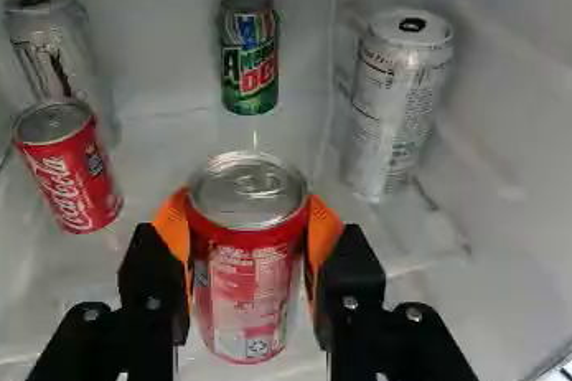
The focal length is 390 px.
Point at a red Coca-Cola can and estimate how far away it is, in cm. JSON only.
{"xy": [70, 169], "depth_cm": 29.2}
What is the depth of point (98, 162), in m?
0.306
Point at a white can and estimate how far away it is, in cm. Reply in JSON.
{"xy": [396, 106], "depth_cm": 29.2}
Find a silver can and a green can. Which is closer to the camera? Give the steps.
Silver can: pixel (48, 47), depth ≈ 32.8 cm
Green can: pixel (249, 53), depth ≈ 42.0 cm
Comparison: 32.8 < 42.0
Closer to the camera: silver can
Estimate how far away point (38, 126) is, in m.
0.285
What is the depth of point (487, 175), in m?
0.275
